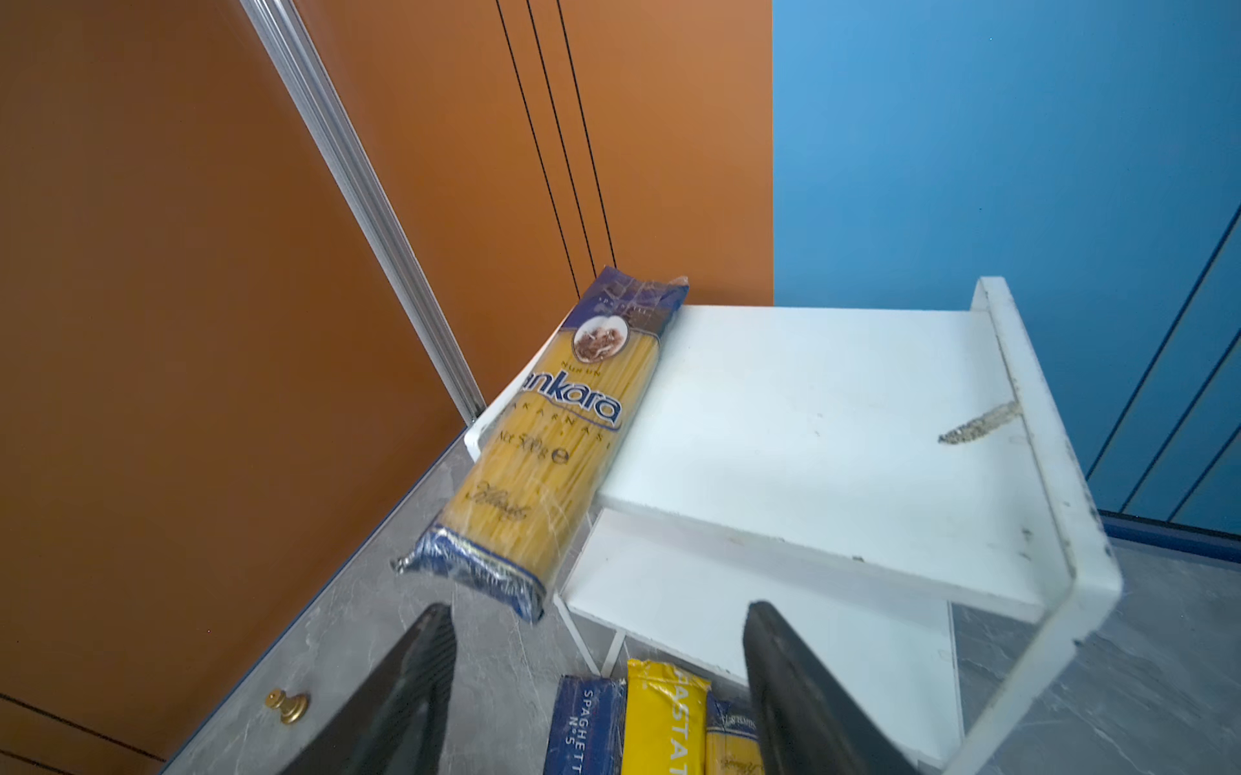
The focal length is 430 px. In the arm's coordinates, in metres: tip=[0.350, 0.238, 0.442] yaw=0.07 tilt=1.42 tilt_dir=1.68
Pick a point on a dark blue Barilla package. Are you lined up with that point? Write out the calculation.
Dark blue Barilla package: pixel (588, 717)
Going straight down, the gripper lands at: (673, 773)
Gap right in the picture ≈ -0.116 m
Gap up in the picture ≈ 0.121 m
Picture right, in the arm's axes = (cos(yaw), sin(yaw)) = (cos(0.07), sin(0.07)) = (0.998, 0.070)
Picture up, in the arm's axes = (-sin(yaw), cos(yaw)) = (-0.070, 0.998)
Move = gap right × picture right + gap up × picture up = -0.116 × (0.998, 0.070) + 0.121 × (-0.070, 0.998) = (-0.124, 0.113) m
Target = tip + move = (0.350, 0.238) + (-0.124, 0.113) = (0.226, 0.351) m
Distance to move = √((-0.124)² + 0.113²) = 0.168 m
Lined up (within 0.02 m)? 0.168 ≥ 0.02, so no
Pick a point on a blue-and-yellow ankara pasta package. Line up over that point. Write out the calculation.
Blue-and-yellow ankara pasta package: pixel (498, 539)
Going straight down, the gripper lands at: (673, 773)
Gap right in the picture ≈ -0.070 m
Gap up in the picture ≈ 0.077 m
Picture right, in the arm's axes = (cos(yaw), sin(yaw)) = (cos(0.07), sin(0.07)) = (0.998, 0.070)
Picture up, in the arm's axes = (-sin(yaw), cos(yaw)) = (-0.070, 0.998)
Move = gap right × picture right + gap up × picture up = -0.070 × (0.998, 0.070) + 0.077 × (-0.070, 0.998) = (-0.075, 0.072) m
Target = tip + move = (0.350, 0.238) + (-0.075, 0.072) = (0.275, 0.310) m
Distance to move = √((-0.075)² + 0.072²) = 0.104 m
Lined up before the move (within 0.02 m)? 0.104 ≥ 0.02, so no
